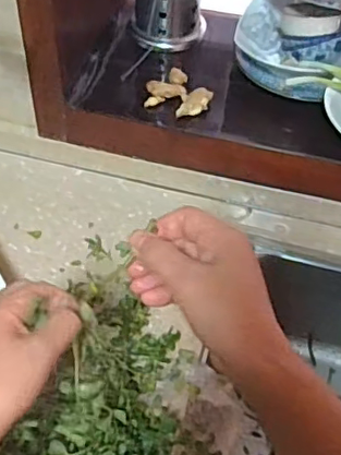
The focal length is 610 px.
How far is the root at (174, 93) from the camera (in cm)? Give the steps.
Opposite edges: (146, 94), (214, 94)
True size ≈ 9.4 cm
Size in pixels = 214 - 146 = 68 px
Distance = focal length × true size / size in pixels = 610 × 9.4 / 68 = 84.3 cm
